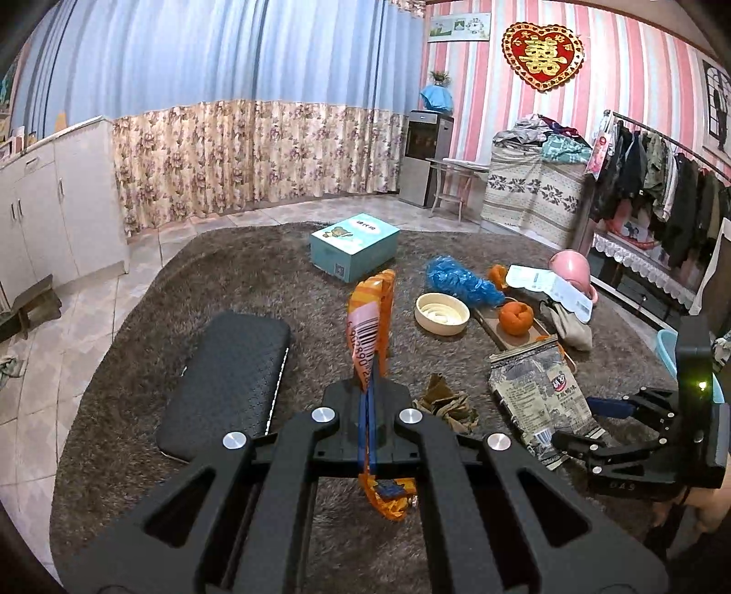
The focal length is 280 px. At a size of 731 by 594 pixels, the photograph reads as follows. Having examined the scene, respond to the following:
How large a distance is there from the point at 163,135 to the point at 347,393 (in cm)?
228.6

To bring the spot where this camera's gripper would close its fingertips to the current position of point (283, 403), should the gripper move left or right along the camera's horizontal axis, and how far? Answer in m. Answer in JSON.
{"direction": "left", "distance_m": 0.063}

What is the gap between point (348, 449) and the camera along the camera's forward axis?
0.069 m

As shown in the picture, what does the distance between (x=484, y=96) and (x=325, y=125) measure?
5.211 ft

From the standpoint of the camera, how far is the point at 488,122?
86.93 inches

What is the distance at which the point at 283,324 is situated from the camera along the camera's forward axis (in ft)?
0.847

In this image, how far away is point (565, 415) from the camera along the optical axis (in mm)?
178

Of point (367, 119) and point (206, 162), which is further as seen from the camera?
point (367, 119)

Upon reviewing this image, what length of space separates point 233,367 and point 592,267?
2.315 m

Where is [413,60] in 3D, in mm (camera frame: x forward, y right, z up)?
(2316, 525, 2535)

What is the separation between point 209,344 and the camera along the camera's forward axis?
22.2 centimetres

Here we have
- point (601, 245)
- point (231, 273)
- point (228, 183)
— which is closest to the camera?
point (231, 273)

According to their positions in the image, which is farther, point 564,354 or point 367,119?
point 367,119

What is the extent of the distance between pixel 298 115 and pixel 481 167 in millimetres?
1631

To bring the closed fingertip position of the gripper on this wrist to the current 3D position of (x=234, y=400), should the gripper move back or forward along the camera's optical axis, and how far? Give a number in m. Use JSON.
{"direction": "forward", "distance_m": 0.051}

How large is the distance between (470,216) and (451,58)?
1.814 metres

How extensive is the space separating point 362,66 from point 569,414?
295.1 cm

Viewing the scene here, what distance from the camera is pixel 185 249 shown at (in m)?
0.382

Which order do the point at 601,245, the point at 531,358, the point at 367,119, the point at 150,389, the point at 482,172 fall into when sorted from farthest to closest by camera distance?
the point at 367,119 → the point at 482,172 → the point at 601,245 → the point at 531,358 → the point at 150,389

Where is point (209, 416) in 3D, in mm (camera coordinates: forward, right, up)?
(164, -111, -90)

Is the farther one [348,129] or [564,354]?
[348,129]

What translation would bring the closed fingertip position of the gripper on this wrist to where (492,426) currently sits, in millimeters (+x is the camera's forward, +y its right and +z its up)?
(61, 102, -74)

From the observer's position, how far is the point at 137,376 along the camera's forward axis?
0.180 m

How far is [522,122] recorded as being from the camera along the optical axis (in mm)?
1645

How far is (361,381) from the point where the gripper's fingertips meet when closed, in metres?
0.034

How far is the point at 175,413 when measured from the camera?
15.8cm

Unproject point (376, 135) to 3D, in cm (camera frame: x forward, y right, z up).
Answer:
(258.0, 11.3, 158.3)
